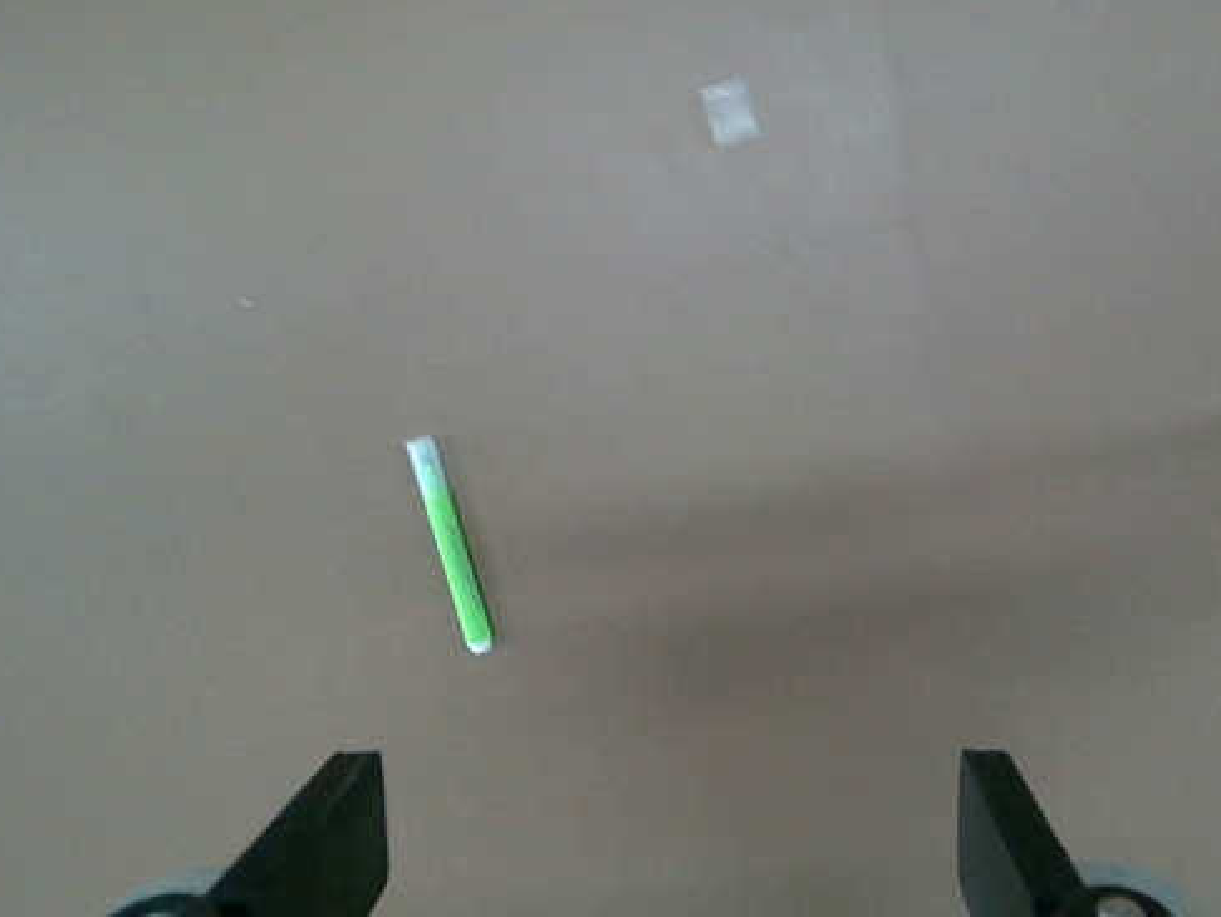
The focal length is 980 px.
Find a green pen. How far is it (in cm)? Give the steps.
Pixel: (450, 546)
Endpoints: (419, 437), (484, 653)
Apparent span = sqrt((484 - 419)^2 + (653 - 437)^2) = 226 px
Real span: about 13.5 cm
Depth = focal length * real span / apparent span = 980 * 13.5 / 226 = 58.5 cm
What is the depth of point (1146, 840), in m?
0.578
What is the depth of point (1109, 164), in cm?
53.3
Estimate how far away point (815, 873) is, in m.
0.592
